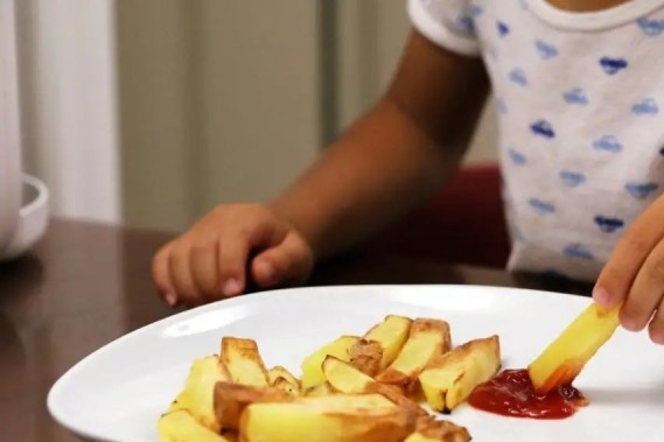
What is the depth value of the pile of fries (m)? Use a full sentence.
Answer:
The z-distance from the camera to the pile of fries is 0.637 m.
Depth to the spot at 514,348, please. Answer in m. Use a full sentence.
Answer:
The spot at 514,348 lies at roughly 0.798 m from the camera.
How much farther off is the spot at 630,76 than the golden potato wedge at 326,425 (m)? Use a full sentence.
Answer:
The spot at 630,76 is more remote from the camera than the golden potato wedge at 326,425 by 0.357 m.
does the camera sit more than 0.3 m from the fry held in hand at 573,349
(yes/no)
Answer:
yes
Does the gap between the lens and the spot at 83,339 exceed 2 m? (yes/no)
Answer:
no
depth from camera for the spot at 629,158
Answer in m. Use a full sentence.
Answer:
Relative to the camera, the spot at 629,158 sits at a depth of 0.989 m.
